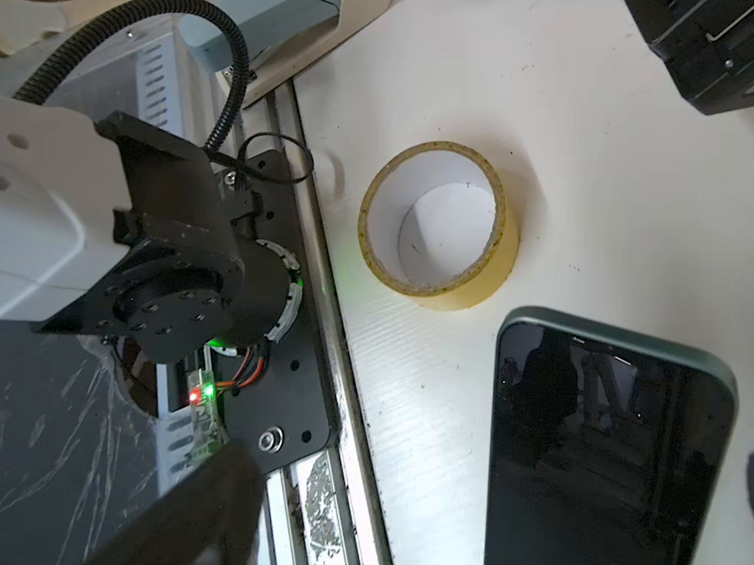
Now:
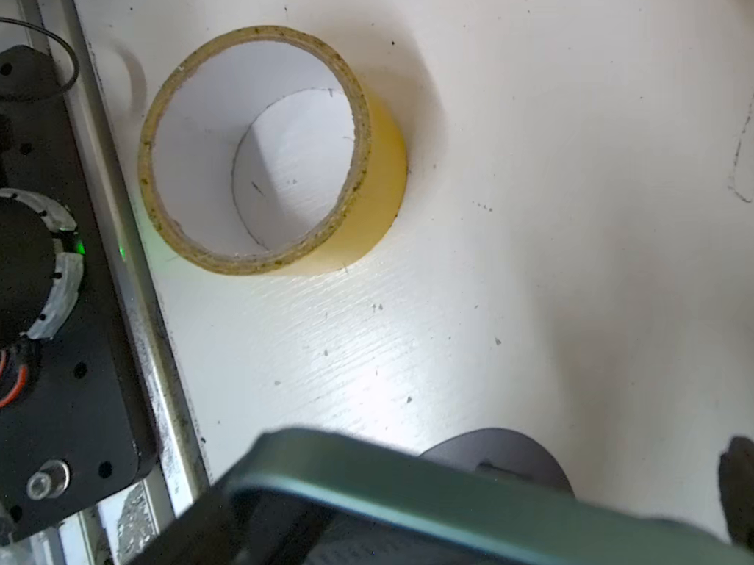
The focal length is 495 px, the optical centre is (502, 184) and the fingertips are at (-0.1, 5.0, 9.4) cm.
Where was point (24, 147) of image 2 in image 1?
[269, 214]
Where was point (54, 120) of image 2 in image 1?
[287, 198]
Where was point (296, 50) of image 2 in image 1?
[459, 156]
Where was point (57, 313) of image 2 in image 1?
[285, 324]
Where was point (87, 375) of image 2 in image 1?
[299, 368]
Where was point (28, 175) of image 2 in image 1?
[269, 233]
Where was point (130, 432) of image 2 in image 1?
[325, 412]
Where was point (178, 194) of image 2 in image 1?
[377, 245]
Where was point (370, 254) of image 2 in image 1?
[492, 297]
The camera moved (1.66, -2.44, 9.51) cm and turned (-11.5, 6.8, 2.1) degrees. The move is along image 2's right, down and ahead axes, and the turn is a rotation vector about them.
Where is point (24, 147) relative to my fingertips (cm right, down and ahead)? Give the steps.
Same point in image 1: (269, 214)
Lens distortion: small
Corrected for the turn = (269, 214) rotated by (11.5, -6.8, -2.1) degrees = (190, 123)
Shift in x = 190 - 24 = 166 px
Pixels from centre = 190 - 502 = -312 px
Depth = (focal length × move right - pixels from centre × move ahead) / shift = (495 × 1.66 - (-312) × 9.51) / 166 = (821.7 - (-2967.12)) / 166 = 3788.82 / 166 = 22.8 cm
Right of the camera ≈ -22.2 cm
Down from the camera ≈ -1.6 cm
From the fingertips = (right, down, depth) - fingertips = (-22.2, -1.6, 22.8) - (-0.1, 5.0, 9.4) = (-22.1, -6.6, 13.4) cm
Between the fingers? no
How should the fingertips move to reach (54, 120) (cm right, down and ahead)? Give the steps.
Same point in image 1: (287, 198)
Lens distortion: small
Corrected for the turn = (287, 198) rotated by (11.5, -6.8, -2.1) degrees = (208, 105)
Shift in x = 208 - 54 = 154 px
Pixels from centre = 208 - 502 = -294 px
Depth = (focal length × move right - pixels from centre × move ahead) / shift = (495 × 1.66 - (-294) × 9.51) / 154 = (821.7 - (-2795.94)) / 154 = 3617.64 / 154 = 23.5 cm
Right of the camera ≈ -21.4 cm
Down from the camera ≈ -2.8 cm
From the fingertips = (right, down, depth) - fingertips = (-21.4, -2.8, 23.5) - (-0.1, 5.0, 9.4) = (-21.3, -7.8, 14.1) cm
Between the fingers? no
